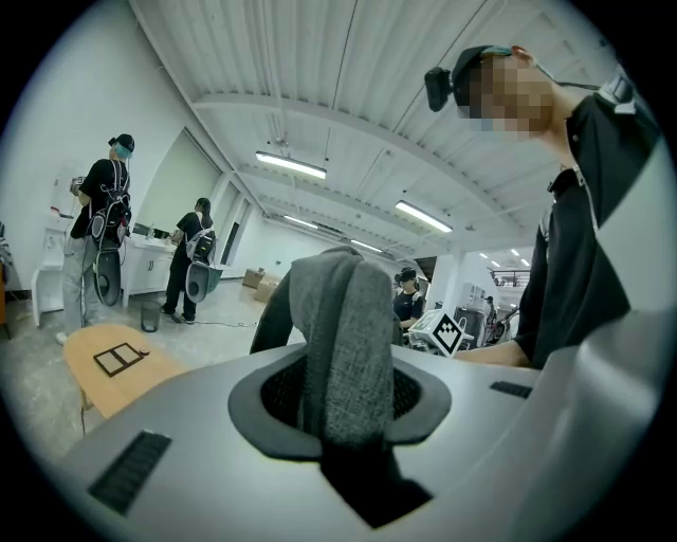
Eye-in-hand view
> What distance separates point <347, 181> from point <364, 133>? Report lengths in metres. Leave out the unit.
1.28
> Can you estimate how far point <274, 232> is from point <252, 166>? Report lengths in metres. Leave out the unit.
2.19
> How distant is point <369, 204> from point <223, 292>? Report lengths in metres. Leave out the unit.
3.60
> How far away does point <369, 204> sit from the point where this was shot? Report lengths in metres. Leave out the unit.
3.11
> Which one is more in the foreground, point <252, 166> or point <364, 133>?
point <364, 133>
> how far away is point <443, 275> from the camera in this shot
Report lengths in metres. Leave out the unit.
3.68
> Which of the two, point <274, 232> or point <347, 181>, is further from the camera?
point <274, 232>
